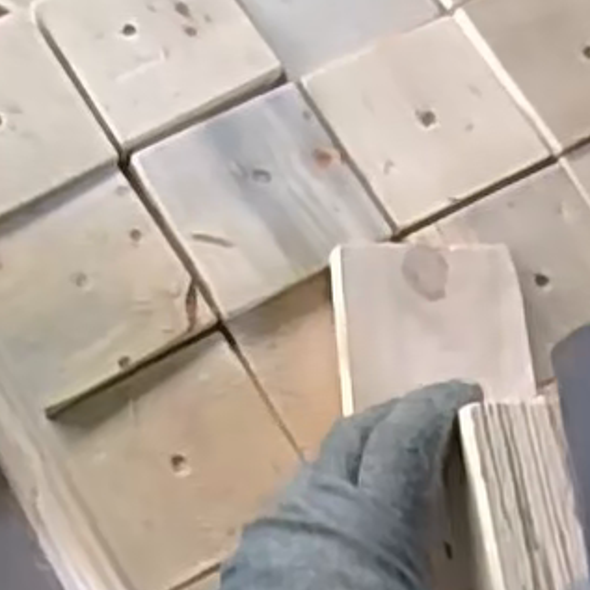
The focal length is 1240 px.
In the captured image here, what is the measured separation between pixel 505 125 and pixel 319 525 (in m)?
0.270

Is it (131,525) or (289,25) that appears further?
(289,25)

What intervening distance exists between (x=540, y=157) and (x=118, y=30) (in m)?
0.215

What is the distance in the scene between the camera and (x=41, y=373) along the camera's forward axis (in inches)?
20.86

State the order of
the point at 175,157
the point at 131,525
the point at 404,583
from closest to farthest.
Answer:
the point at 404,583
the point at 131,525
the point at 175,157

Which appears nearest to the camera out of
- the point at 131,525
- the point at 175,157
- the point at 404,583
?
the point at 404,583

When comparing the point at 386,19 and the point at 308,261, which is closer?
the point at 308,261

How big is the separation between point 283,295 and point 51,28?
17.7cm

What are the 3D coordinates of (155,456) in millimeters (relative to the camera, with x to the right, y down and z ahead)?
(-61, 71, 533)

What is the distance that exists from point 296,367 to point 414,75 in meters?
0.168

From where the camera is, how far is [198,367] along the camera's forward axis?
0.551 metres

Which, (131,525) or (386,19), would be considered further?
(386,19)

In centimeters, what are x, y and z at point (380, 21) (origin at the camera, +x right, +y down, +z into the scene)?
(4.2, -13.8, 63.6)

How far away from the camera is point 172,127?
1.933 ft

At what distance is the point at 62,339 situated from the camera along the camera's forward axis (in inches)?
21.17

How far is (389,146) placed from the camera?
607 mm

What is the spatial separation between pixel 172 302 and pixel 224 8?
0.160 metres

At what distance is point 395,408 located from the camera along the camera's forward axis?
1.486 feet

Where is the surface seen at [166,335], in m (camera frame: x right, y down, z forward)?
(-0.058, 0.018, 0.549)

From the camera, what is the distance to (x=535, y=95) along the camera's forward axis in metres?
0.631

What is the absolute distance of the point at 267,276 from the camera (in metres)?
0.568

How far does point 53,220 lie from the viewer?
0.561 meters

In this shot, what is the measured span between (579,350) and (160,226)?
0.217 metres
